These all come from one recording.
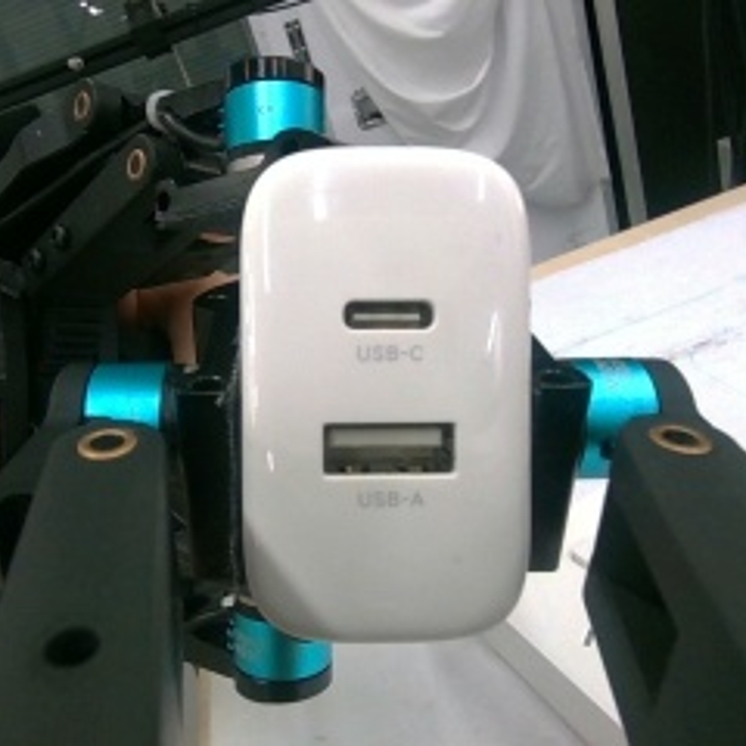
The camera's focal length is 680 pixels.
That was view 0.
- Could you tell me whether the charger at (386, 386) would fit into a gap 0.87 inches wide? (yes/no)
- No.
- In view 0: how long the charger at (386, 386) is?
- Estimated 2.3 inches.
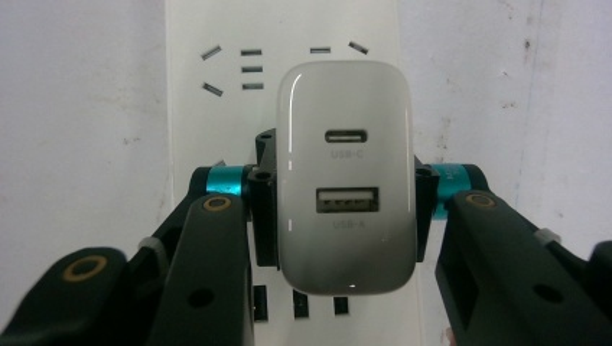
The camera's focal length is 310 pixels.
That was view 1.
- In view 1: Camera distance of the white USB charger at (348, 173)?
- Close to 3.0 inches.
